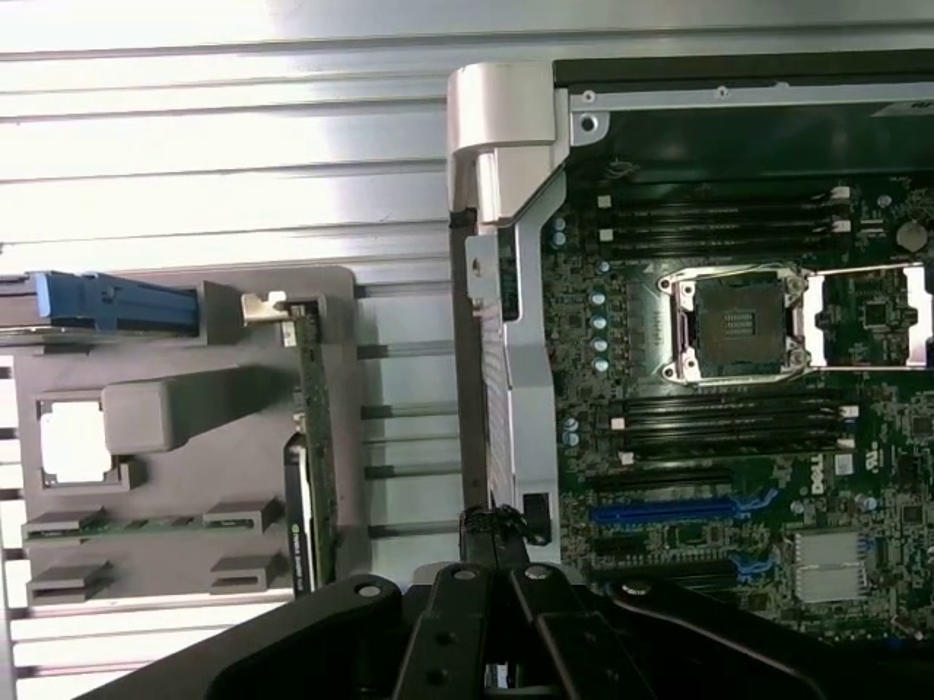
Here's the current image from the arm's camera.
1. check: width of the CPU socket < 4 cm? Write 1 for yes and 0 for no.
0
